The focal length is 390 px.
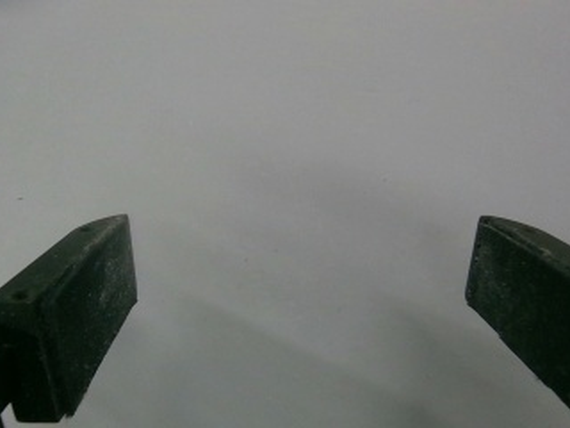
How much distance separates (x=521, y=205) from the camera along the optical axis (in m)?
0.138

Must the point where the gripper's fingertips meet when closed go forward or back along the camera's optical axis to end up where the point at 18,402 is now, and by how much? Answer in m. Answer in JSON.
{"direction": "back", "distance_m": 0.051}

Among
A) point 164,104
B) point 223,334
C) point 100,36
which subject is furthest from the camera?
point 100,36

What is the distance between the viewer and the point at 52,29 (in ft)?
0.683

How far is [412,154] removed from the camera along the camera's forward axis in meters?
0.152

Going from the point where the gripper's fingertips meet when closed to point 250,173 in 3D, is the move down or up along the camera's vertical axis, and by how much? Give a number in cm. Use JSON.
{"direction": "up", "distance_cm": 2.2}

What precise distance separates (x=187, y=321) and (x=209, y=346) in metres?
0.010

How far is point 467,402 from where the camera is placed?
4.01 inches

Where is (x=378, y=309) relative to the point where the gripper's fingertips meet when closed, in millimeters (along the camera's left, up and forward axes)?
(-23, -22, 3)

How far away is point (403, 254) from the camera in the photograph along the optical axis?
127mm

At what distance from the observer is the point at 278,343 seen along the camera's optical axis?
11.0 centimetres

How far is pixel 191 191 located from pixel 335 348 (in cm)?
7.4

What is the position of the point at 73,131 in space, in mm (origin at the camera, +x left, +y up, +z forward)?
(90, 35, 160)

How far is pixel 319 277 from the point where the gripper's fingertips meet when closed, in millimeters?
18

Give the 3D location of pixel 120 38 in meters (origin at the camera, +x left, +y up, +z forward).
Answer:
(0.088, 0.094, 0.202)

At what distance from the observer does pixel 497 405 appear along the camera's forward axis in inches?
3.99

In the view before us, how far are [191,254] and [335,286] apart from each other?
1.87 inches

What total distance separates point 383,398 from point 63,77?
0.632 feet

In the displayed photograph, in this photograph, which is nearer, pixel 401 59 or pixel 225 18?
pixel 401 59

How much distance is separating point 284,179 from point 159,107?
0.069 metres

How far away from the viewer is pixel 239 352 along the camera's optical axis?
10.8 centimetres

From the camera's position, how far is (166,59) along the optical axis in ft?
0.623

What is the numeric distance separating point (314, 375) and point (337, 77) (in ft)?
0.435

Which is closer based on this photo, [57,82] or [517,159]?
[517,159]

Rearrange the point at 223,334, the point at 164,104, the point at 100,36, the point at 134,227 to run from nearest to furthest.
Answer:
1. the point at 223,334
2. the point at 134,227
3. the point at 164,104
4. the point at 100,36

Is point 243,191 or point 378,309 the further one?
point 243,191

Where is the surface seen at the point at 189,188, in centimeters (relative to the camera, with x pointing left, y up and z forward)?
(3.5, 1.0, 14.2)
